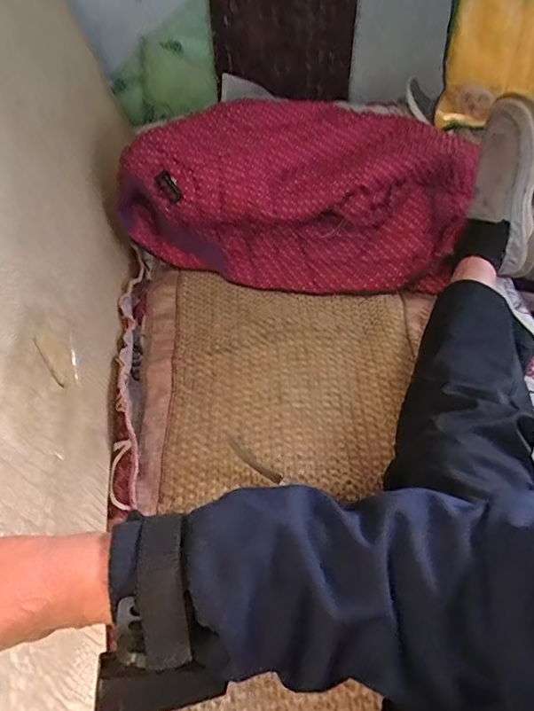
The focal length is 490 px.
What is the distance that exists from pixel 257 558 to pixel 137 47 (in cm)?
108.1

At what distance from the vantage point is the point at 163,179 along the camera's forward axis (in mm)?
741

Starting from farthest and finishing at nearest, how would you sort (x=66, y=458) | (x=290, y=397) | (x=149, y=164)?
(x=149, y=164) → (x=290, y=397) → (x=66, y=458)

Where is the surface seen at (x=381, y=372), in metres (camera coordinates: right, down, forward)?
(0.153, 0.023, 0.660)

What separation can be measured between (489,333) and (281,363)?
27.2 centimetres

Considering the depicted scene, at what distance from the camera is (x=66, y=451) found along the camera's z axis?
1.709 ft

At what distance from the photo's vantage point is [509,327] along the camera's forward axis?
66.2cm

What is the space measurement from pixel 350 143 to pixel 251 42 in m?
0.421

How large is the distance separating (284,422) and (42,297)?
322 mm

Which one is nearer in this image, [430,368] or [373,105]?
[430,368]

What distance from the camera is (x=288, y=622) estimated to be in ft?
0.803

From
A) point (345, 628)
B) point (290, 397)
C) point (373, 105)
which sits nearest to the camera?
point (345, 628)

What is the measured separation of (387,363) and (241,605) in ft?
1.555

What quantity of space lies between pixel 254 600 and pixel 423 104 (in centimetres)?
103.9

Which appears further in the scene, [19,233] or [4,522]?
[19,233]

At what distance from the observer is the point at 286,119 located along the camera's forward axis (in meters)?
0.796

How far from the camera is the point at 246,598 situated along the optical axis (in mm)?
239

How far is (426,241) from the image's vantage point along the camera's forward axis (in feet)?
2.471

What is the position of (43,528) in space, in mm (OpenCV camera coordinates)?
(-206, 160, 456)

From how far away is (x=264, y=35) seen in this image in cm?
100.4

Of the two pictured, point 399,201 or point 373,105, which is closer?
point 399,201

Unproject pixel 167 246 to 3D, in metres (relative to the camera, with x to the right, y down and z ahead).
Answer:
(-0.161, -0.177, 0.799)

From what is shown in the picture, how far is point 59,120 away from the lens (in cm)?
71.2
